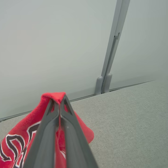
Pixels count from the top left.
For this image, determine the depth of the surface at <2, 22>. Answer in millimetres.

349 millimetres

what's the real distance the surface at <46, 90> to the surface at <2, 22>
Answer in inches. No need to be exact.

15 inches

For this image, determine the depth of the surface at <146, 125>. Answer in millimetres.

387 millimetres

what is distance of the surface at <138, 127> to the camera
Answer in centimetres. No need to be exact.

38 centimetres

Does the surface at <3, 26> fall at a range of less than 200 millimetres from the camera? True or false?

false

